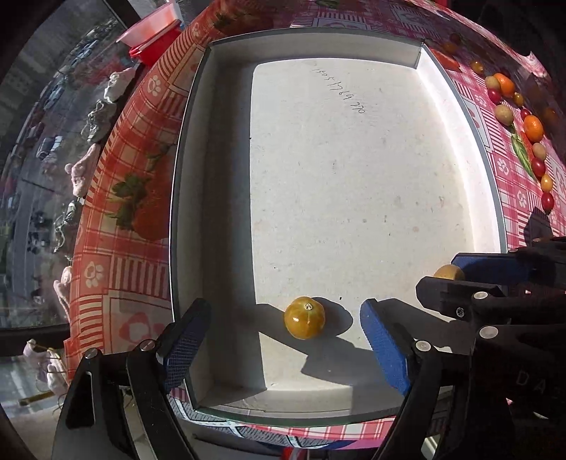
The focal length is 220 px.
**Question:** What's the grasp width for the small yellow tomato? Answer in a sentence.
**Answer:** The breadth of the small yellow tomato is about 2.4 cm.

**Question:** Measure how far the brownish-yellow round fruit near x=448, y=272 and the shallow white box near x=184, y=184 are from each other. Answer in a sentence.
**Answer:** As the crow flies, the brownish-yellow round fruit to the shallow white box is 17.4 cm.

